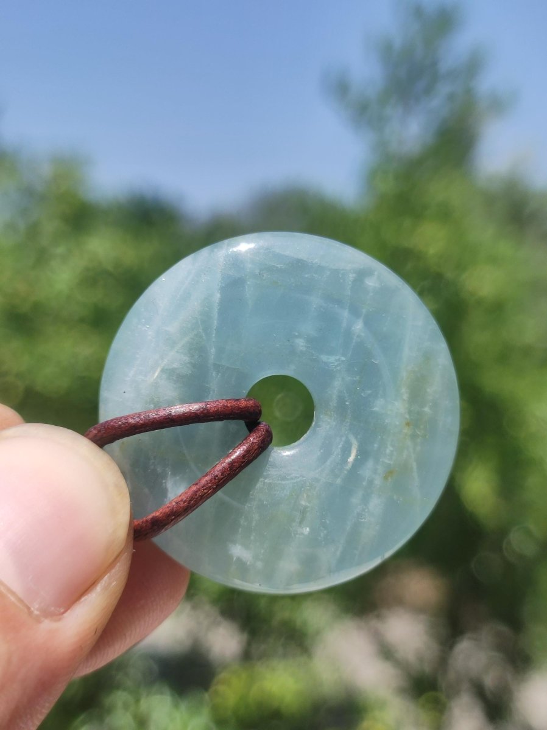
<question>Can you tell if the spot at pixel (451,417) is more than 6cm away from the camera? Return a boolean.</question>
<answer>true</answer>
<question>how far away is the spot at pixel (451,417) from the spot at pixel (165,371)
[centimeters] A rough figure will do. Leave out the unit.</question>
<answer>3</answer>
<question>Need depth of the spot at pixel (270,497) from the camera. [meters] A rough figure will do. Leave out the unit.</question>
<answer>0.08</answer>
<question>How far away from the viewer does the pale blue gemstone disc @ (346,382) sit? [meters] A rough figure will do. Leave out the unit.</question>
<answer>0.08</answer>
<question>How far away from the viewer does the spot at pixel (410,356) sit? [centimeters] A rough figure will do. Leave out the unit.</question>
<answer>8</answer>
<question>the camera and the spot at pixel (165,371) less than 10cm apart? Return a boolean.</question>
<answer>true</answer>
